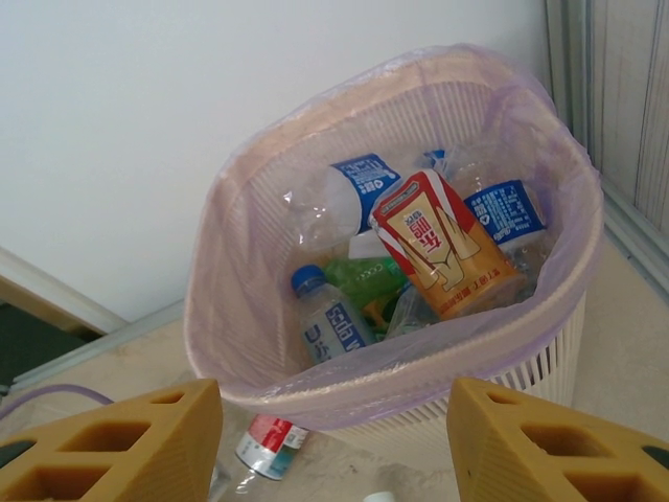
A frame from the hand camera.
which way should the gripper go, right or left, to line up with the bin located at (x=433, y=98)?
Right
Which direction, right or left, gets the red label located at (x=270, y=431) over to the bin located at (x=433, y=98)?
Right
Toward which side edge of the image should the orange-red pack be moved to line up with the gripper?
Left
After the gripper moves 40 cm in its pointing direction, are the fingertips beyond the point level with the red label? Yes or no?
Yes
the move from the bottle located at (x=336, y=329) to the red label located at (x=270, y=431) in camera left/right, up/down, forward/back? Give it in centimetres.
7.2 cm to the left; 13.9 cm down; 12.6 cm forward
Which way, up or down in the image, would the orange-red pack have to slide to end up at the red label?
Down
Is the red label farther from the camera than the orange-red pack? Answer farther if so, closer if not.
Farther
Along the gripper's pointing axis, does a displacement of 50 cm leave the fingertips short of the plane level with the bin located at (x=433, y=98)? Yes or no?
No
